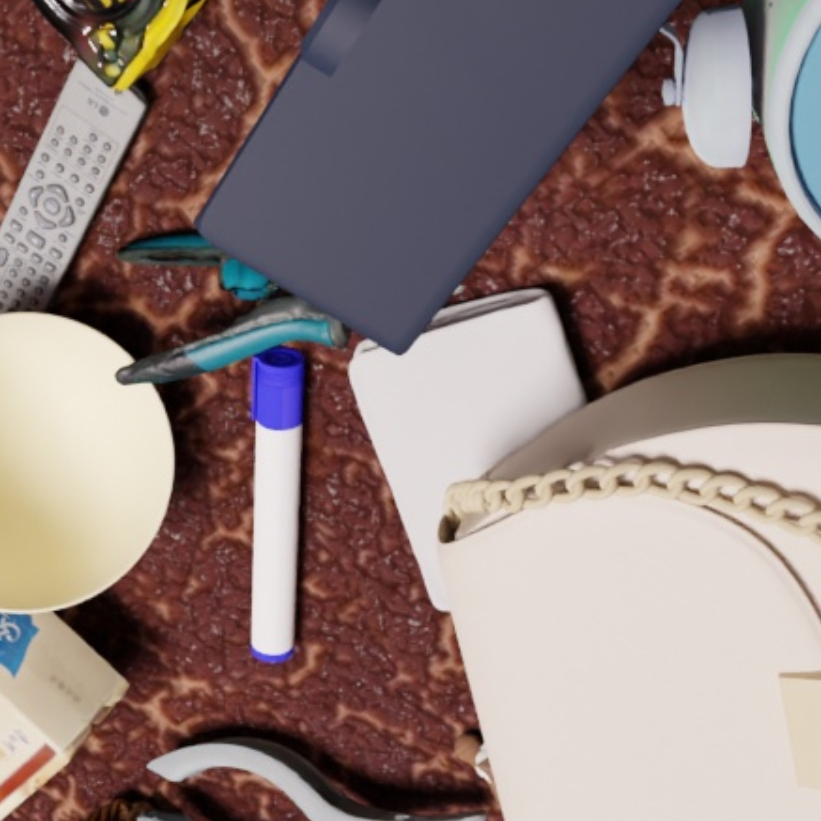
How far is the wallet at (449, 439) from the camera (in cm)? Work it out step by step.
Edge pixels: (353, 351), (449, 608)
Real span across the view ≈ 10.4 cm
Span in the image = sqrt((449 - 353)^2 + (608 - 351)^2) = 274 px
Focal length ≈ 1720 px
Depth = focal length * real span / span in the image = 1720 * 10.4 / 274 = 65.3 cm
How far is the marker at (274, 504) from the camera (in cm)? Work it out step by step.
Edge pixels: (280, 347), (270, 662)
Real span across the view ≈ 13.0 cm
Span in the image = sqrt((280 - 270)^2 + (662 - 347)^2) = 315 px
Depth = focal length * real span / span in the image = 1720 * 13.0 / 315 = 71.0 cm
